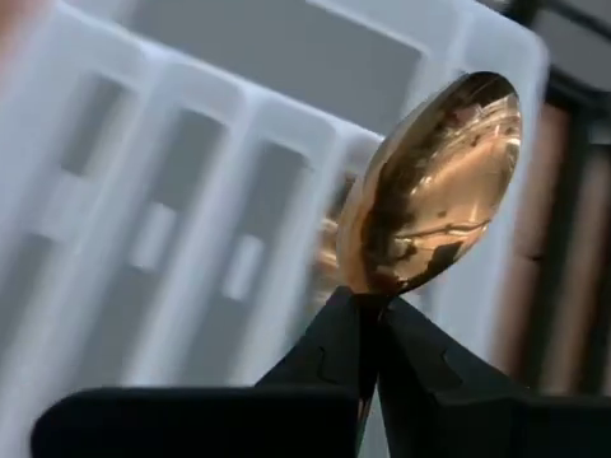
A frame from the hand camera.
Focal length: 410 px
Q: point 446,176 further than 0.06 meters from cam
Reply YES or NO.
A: YES
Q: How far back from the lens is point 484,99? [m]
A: 0.090 meters
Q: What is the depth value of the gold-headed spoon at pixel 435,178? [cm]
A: 8.7 centimeters
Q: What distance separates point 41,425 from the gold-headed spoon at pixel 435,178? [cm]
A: 7.7 centimeters
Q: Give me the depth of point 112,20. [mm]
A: 281 millimeters
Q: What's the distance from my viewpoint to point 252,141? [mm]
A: 285 millimeters
